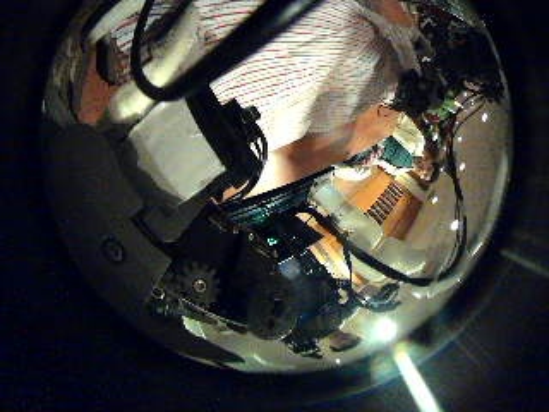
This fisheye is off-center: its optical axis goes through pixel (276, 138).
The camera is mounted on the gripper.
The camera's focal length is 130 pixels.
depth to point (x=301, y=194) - 47.9 centimeters.
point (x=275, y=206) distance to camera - 43.2 centimeters.
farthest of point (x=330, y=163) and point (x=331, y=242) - Point (x=331, y=242).
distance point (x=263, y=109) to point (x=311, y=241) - 52.3 centimeters.
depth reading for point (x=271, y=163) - 23.2 centimeters.
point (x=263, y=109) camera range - 14.9 centimeters.
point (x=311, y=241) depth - 40.8 centimeters.
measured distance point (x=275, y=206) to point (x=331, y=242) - 488.6 centimeters.
